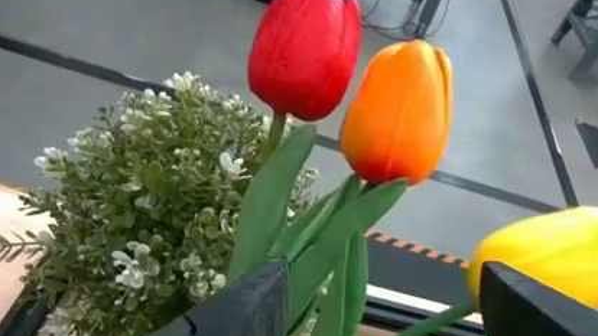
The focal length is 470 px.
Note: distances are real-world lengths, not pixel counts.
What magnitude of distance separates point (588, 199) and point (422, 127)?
2.374 meters

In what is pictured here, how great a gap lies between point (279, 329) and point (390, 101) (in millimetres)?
72

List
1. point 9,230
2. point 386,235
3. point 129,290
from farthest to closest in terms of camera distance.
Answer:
point 386,235 > point 9,230 > point 129,290

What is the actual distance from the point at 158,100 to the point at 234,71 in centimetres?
196.3

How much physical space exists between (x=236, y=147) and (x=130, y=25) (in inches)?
85.93

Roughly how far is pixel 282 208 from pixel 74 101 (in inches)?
71.81

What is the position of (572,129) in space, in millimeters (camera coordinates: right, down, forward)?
(1555, -226, 2529)

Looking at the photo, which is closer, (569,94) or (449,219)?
(449,219)

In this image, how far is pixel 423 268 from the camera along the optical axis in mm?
1559

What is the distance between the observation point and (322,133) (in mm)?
1990

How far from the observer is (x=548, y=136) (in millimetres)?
2408

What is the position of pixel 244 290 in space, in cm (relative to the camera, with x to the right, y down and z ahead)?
(-1.0, 2.2, 8.5)

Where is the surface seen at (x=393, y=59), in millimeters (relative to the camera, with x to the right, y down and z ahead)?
(28, -31, 136)

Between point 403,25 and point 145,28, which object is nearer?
point 145,28

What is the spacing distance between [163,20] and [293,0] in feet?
7.618

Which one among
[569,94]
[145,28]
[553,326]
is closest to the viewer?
[553,326]

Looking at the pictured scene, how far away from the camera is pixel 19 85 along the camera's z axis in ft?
5.850

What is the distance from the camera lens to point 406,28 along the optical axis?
2846 millimetres

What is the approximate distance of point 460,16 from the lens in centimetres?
323.3

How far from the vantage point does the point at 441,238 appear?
5.590ft

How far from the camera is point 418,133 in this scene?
133 millimetres

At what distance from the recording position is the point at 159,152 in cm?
23.5
